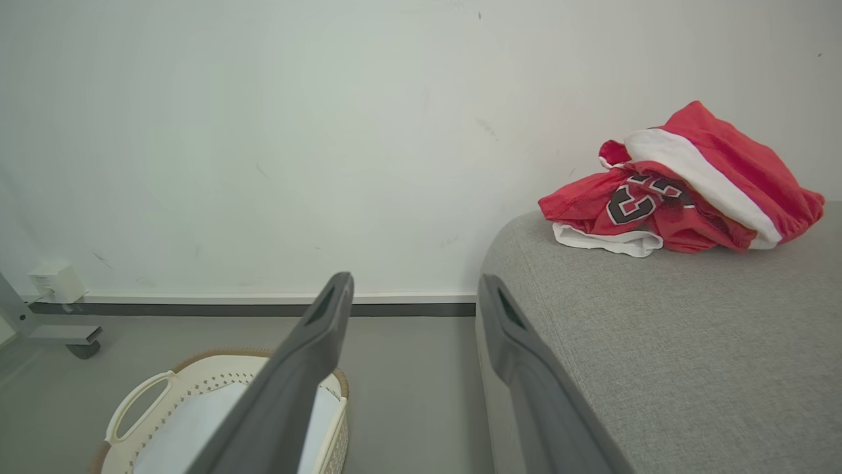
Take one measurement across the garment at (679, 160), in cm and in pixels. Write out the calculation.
True size ≈ 13.9 cm
Endpoints: (678, 110), (682, 251)
Size in pixels = √((682 − 678)² + (251 − 110)²) = 141 px
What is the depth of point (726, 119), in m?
0.518
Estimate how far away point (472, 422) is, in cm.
56.4
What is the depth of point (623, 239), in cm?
34.5
